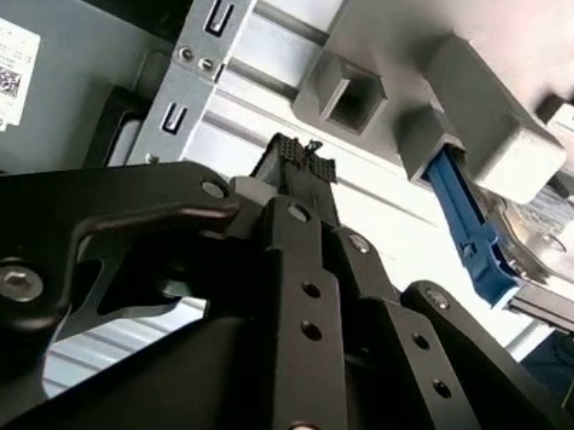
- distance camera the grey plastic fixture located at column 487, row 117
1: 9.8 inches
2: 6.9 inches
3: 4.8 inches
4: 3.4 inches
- 1
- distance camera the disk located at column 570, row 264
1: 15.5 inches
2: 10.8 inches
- 2
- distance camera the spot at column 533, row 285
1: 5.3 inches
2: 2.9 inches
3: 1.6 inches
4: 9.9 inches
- 4
